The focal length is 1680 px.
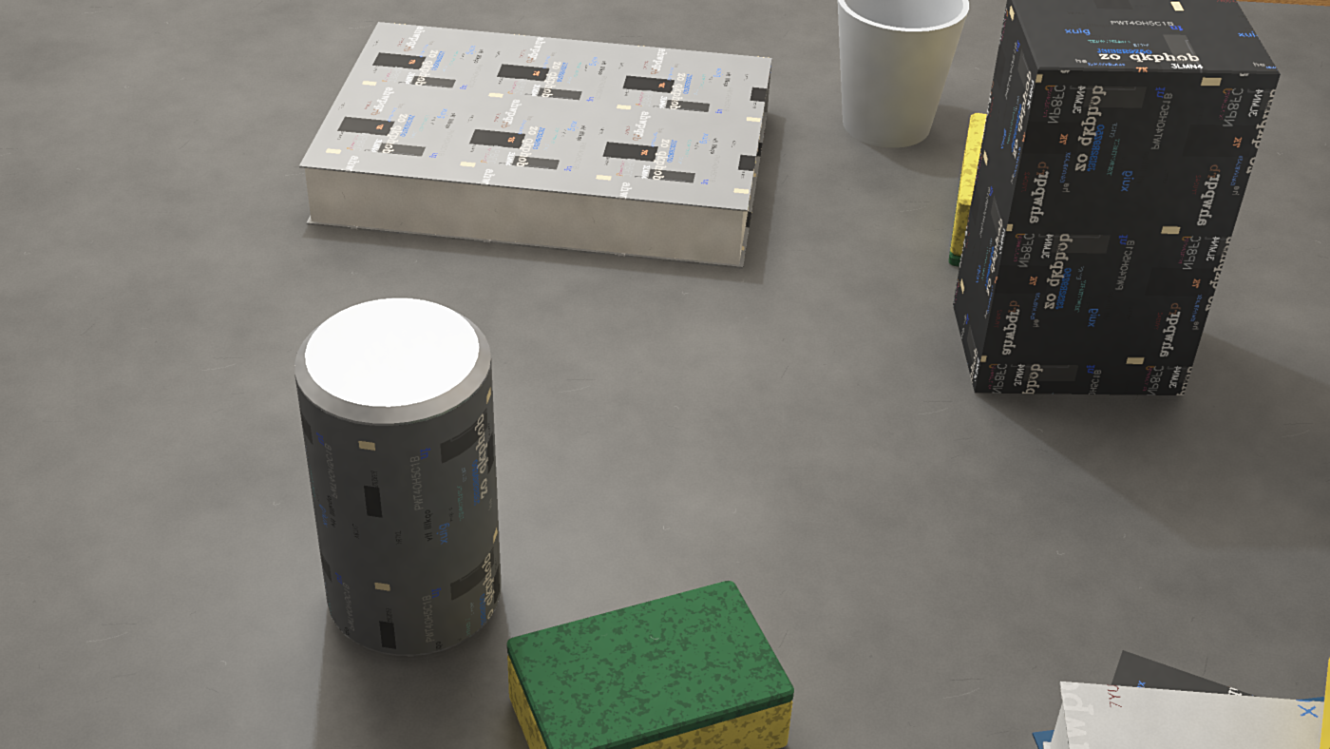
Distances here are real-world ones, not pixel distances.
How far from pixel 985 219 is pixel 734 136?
6.44 inches

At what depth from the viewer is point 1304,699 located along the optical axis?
597mm

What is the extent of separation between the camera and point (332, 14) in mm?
1002

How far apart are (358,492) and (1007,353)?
0.31 meters

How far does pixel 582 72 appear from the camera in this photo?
2.918ft

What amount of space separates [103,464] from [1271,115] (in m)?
0.65

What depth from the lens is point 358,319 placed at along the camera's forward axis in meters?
0.58

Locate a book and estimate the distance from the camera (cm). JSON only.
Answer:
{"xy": [544, 144], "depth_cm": 83.3}

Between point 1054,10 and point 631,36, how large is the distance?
363 millimetres

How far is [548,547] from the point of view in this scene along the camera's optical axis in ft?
2.19

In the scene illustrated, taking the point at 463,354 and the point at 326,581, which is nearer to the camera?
the point at 463,354

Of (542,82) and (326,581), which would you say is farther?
(542,82)

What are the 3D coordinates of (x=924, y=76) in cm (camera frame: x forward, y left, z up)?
(87.4, -13.5, 15.5)

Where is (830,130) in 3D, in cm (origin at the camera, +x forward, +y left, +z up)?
(91.8, -9.1, 13.3)

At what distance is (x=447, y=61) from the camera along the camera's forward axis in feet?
2.93

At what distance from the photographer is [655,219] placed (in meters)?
0.81

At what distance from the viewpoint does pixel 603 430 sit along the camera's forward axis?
28.45 inches

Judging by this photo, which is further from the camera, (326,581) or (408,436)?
(326,581)

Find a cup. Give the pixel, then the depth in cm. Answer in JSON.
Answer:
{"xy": [895, 66], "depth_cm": 86.7}
